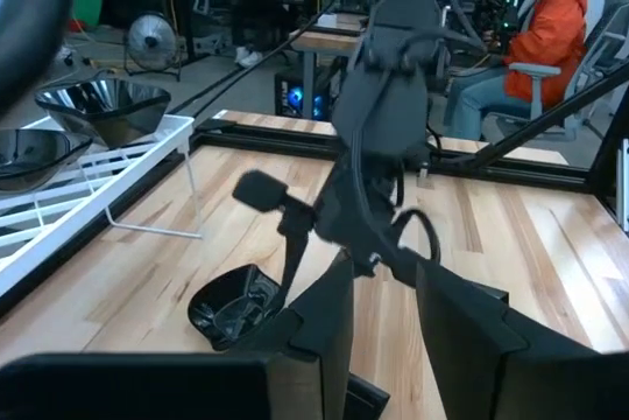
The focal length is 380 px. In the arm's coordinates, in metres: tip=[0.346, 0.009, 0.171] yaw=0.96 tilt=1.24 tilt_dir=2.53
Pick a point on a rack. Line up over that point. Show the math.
Rack: pixel (30, 222)
Where the gripper would land: below the picture
Offset right in the picture ≈ -0.233 m
Offset up in the picture ≈ 0.124 m
Picture right, in the arm's axes = (cos(yaw), sin(yaw)) = (cos(0.96), sin(0.96)) = (0.574, 0.819)
Picture up, in the arm's axes = (-sin(yaw), cos(yaw)) = (-0.819, 0.574)
Move = offset right * picture right + offset up * picture up = -0.233 * (0.574, 0.819) + 0.124 * (-0.819, 0.574) = (-0.235, -0.120) m
Goal = tip + move = (0.346, 0.009) + (-0.235, -0.120) = (0.111, -0.111) m
Length of the move = sqrt((-0.235)^2 + (-0.120)^2) = 0.264 m
Lined up before the move (within 0.02 m)? 0.264 >= 0.02, so no
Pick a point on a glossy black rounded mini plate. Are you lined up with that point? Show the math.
Glossy black rounded mini plate: pixel (22, 155)
Where the gripper would land: below the picture
Offset right in the picture ≈ -0.275 m
Offset up in the picture ≈ 0.187 m
Picture right, in the arm's axes = (cos(yaw), sin(yaw)) = (cos(0.96), sin(0.96)) = (0.574, 0.819)
Picture up, in the arm's axes = (-sin(yaw), cos(yaw)) = (-0.819, 0.574)
Move = offset right * picture right + offset up * picture up = -0.275 * (0.574, 0.819) + 0.187 * (-0.819, 0.574) = (-0.311, -0.118) m
Goal = tip + move = (0.346, 0.009) + (-0.311, -0.118) = (0.035, -0.109) m
Length of the move = sqrt((-0.311)^2 + (-0.118)^2) = 0.333 m
Lined up (within 0.02 m)? 0.333 >= 0.02, so no
